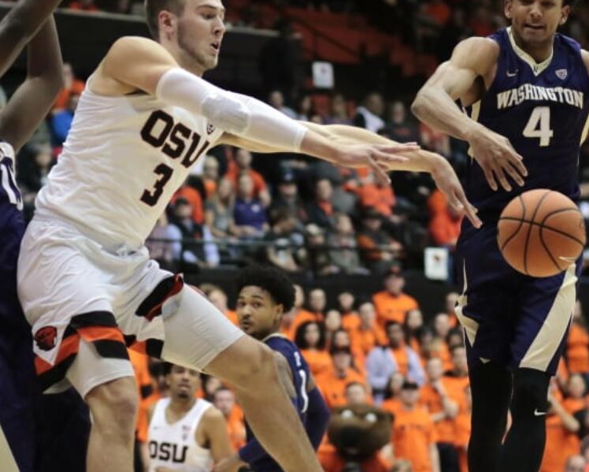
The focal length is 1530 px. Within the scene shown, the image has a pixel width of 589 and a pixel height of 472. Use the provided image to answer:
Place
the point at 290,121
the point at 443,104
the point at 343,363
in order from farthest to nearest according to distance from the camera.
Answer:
the point at 343,363, the point at 443,104, the point at 290,121

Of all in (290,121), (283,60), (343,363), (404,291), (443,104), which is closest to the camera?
(290,121)

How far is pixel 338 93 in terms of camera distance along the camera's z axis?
2306cm

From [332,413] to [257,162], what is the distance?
589cm

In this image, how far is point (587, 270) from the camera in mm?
19316

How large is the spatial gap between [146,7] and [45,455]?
1.81 metres

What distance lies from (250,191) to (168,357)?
36.6 feet

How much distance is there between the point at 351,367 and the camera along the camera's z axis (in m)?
14.8

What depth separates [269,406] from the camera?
5858mm

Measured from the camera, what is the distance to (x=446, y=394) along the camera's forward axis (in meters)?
15.2

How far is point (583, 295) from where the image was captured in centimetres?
1867

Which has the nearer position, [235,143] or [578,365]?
[235,143]

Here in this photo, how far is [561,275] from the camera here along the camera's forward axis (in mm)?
6632

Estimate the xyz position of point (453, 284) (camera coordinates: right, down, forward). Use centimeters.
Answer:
(184, 55, 1768)

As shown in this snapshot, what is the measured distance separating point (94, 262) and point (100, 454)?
77 cm

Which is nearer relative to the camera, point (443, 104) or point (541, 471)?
point (443, 104)

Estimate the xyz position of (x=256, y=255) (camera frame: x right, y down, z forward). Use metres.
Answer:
(-0.41, 0.21, 16.52)

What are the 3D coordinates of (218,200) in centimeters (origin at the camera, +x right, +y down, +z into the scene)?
(-83, -39, 1679)

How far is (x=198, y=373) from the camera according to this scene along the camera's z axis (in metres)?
12.1

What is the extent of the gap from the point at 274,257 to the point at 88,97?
34.4 ft

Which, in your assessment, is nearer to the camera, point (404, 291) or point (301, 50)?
point (404, 291)

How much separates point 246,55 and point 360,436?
9.22 m

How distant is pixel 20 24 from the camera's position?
5.51 meters
